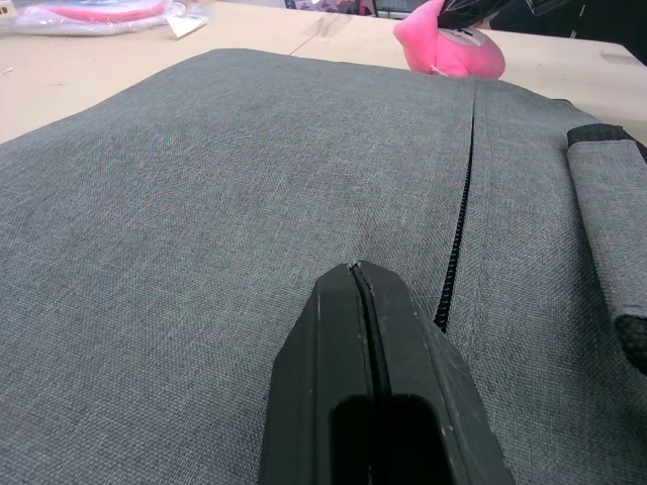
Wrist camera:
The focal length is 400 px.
(1) Can you estimate how far the surface at (233, 336) is from the surface at (366, 139), in mm? Return JSON.
Solution: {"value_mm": 98}
(2) Can you estimate how far the surface at (47, 312) is from the surface at (298, 265), in mm? Return JSON.
Solution: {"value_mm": 63}
(3) Can you estimate how far the surface at (625, 411) is from the surface at (55, 161), in mm? Return JSON.
Solution: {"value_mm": 177}
(4) Would you say the surface at (298, 265) lies more than 40 mm from where the camera is? Return JSON.
Solution: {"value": true}
